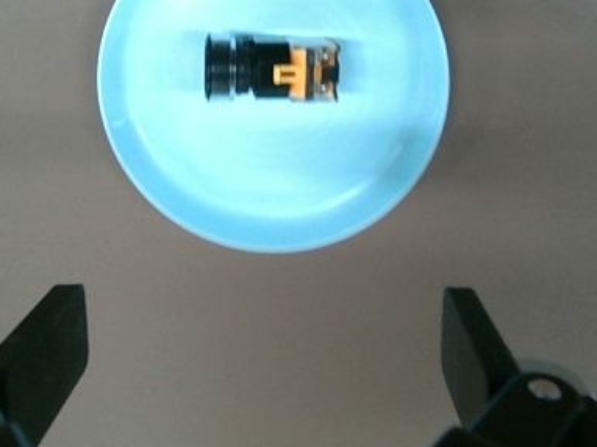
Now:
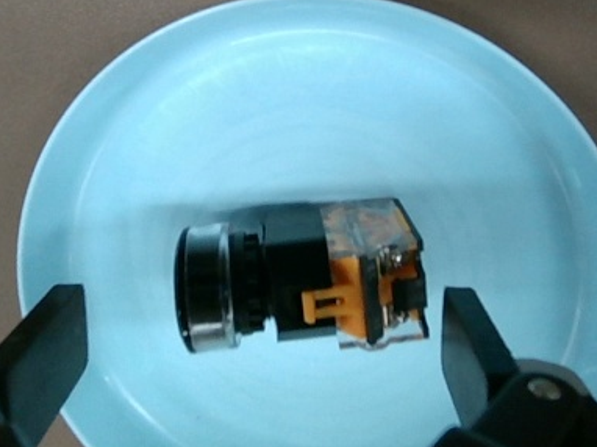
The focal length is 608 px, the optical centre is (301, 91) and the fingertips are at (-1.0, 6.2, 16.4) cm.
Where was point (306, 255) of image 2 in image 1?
[278, 48]
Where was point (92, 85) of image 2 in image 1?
out of view
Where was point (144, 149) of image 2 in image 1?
out of view
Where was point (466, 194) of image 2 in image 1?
[363, 33]
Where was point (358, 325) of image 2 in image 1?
[301, 89]
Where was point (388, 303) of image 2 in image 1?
[318, 79]
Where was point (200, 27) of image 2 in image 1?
out of view
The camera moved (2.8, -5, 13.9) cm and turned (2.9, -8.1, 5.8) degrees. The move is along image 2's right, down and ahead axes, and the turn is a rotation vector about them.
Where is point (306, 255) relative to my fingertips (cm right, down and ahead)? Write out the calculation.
In image 1: (278, 48)
Lens distortion: small
Corrected for the turn = (278, 48) rotated by (-2.9, 8.1, -5.8) degrees = (361, 77)
Shift in y = 77 - 255 = -178 px
Pixels from centre = 77 - 91 = -14 px
Depth = (focal length * move down - pixels from centre * move ahead) / shift = (608 * (-5) - (-14) * 13.9) / (-178) = (-3040 - (-194.6)) / (-178) = -2845.4 / (-178) = 16.0 cm
Right of the camera = (x - centre x) * depth / focal length = (306 - 301) * 16.0 / 608 = 0.1 cm
Down from the camera = (y - centre y) * depth / focal length = (255 - 91) * 16.0 / 608 = 4.3 cm
From the fingertips = (right, down, depth) - fingertips = (0.1, 4.3, 16.0) - (-1.0, 6.2, 16.4) = (1.1, -1.9, -0.4) cm
Between the fingers? no
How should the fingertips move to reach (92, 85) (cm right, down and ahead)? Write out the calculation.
In image 1: out of view, so can't triangulate
Depth ≈ 17.7 cm
Right of the camera = (x - centre x) * depth / focal length = (92 - 301) * 17.7 / 608 = -6.1 cm
Down from the camera = (y - centre y) * depth / focal length = (85 - 91) * 17.7 / 608 = -0.2 cm
From the fingertips = (right, down, depth) - fingertips = (-6.1, -0.2, 17.7) - (-1.0, 6.2, 16.4) = (-5.1, -6.4, 1.3) cm
Between the fingers? no
